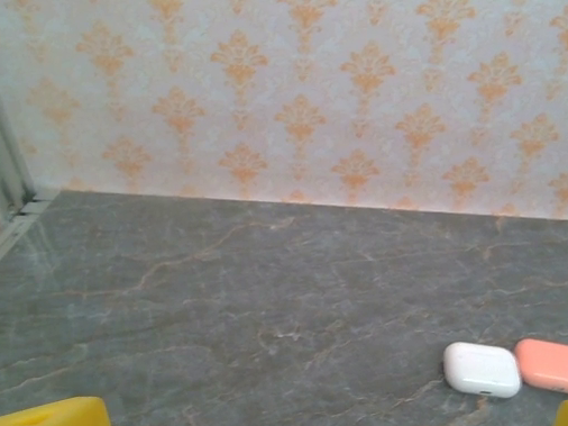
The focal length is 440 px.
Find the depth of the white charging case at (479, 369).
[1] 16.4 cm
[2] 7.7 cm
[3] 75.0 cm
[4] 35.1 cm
4

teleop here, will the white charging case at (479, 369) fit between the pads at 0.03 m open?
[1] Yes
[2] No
2

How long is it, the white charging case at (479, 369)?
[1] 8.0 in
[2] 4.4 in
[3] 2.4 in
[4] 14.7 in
3

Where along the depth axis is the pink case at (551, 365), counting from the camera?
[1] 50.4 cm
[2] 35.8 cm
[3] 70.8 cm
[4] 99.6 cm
2

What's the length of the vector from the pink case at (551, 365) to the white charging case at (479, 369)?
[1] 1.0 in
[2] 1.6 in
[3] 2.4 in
3

